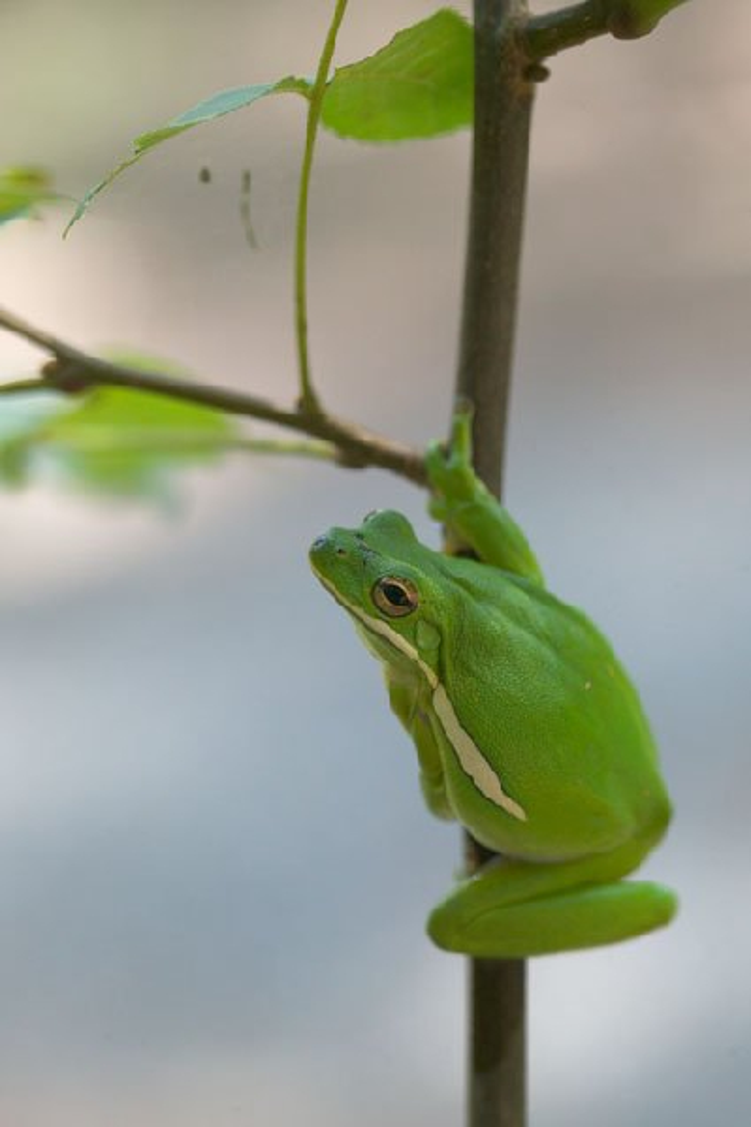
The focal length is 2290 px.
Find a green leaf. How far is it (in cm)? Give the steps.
Pixel: (189, 123)
Edges: (64, 230), (305, 79)
Apparent size = sqrt((305 - 64)^2 + (230 - 79)^2) = 284 px
Real size: about 2.2 cm
Distance = focal length * real size / apparent size = 2290 * 2.2 / 284 = 17.7 cm
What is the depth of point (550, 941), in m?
0.212
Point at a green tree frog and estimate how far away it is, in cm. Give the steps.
Pixel: (507, 721)
Edges: (428, 454), (601, 943)
Apparent size = sqrt((601 - 428)^2 + (943 - 454)^2) = 519 px
Real size: about 4.8 cm
Distance = focal length * real size / apparent size = 2290 * 4.8 / 519 = 21.2 cm
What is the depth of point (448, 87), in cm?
19.9
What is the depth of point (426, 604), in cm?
20.8
